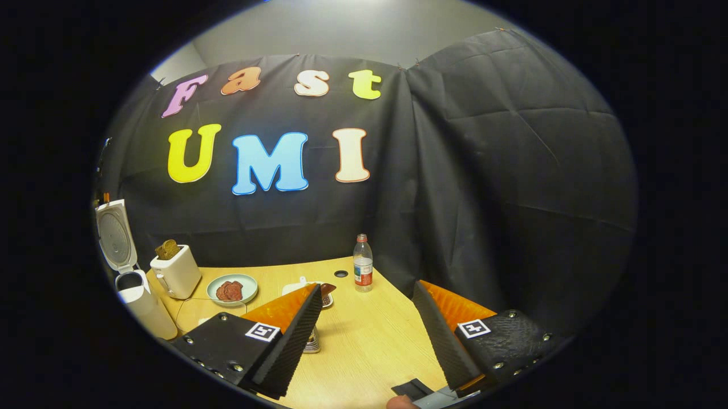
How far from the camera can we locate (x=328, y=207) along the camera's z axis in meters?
0.885

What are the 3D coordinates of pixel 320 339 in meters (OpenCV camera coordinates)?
(-0.111, 0.387, 0.335)

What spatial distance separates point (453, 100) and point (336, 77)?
66.2 cm

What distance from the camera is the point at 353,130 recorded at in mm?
880

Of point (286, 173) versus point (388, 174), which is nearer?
point (286, 173)

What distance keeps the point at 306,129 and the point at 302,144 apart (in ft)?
0.310

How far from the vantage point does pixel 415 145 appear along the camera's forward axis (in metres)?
0.916

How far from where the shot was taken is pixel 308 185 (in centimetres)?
83.9

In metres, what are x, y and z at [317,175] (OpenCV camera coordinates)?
(-0.222, -0.155, 0.851)

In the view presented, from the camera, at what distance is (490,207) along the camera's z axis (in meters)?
0.606

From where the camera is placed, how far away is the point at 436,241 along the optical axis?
78.1 cm

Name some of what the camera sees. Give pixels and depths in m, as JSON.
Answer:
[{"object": "table", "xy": [370, 336], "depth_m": 0.356}]

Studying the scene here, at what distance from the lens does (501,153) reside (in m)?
0.524

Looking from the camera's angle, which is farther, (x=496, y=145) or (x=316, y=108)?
(x=316, y=108)

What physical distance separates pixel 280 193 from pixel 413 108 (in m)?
0.905

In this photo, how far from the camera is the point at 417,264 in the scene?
35.98 inches

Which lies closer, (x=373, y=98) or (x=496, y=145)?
(x=496, y=145)

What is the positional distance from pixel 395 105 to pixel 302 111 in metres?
0.533
